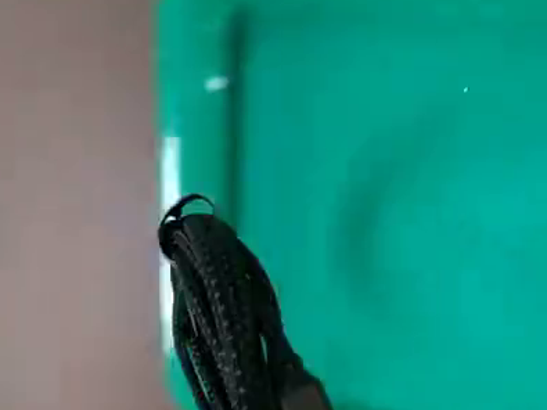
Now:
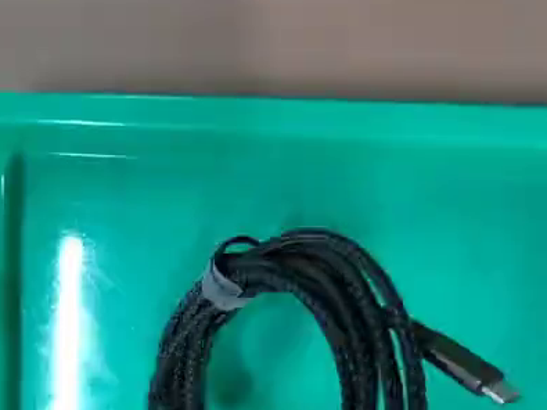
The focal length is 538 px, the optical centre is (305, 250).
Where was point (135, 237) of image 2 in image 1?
[359, 94]
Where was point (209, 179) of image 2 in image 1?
[444, 31]
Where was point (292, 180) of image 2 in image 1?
[538, 29]
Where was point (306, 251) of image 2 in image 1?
moved
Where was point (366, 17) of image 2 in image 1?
out of view
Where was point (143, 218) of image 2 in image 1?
[369, 74]
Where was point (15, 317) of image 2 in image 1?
[230, 178]
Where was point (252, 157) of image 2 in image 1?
[497, 4]
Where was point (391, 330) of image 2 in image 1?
moved
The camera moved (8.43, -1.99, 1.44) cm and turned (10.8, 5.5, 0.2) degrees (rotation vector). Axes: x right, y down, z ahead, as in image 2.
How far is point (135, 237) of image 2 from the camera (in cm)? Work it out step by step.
Same point in image 1: (359, 94)
Lens distortion: small
With the camera's turn undone = (359, 94) rotated by (-10.8, -5.5, -0.2) degrees = (306, 200)
Shift in x = 306 − 135 = 171 px
Pixels from centre = 306 − 305 = 1 px
Depth = (focal length × move right − pixels from centre × move ahead) ÷ shift = (538 × 8.43 − 1 × 1.44) ÷ 171 = (4535.34 − 1.44) ÷ 171 = 4533.9 ÷ 171 = 26.5 cm
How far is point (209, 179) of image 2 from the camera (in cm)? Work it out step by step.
Same point in image 1: (444, 31)
Lens distortion: small
With the camera's turn undone = (444, 31) rotated by (-10.8, -5.5, -0.2) degrees = (383, 145)
Shift in x = 383 − 209 = 174 px
Pixels from centre = 383 − 305 = 78 px
Depth = (focal length × move right − pixels from centre × move ahead) ÷ shift = (538 × 8.43 − 78 × 1.44) ÷ 174 = (4535.34 − 112.32) ÷ 174 = 4423.02 ÷ 174 = 25.4 cm
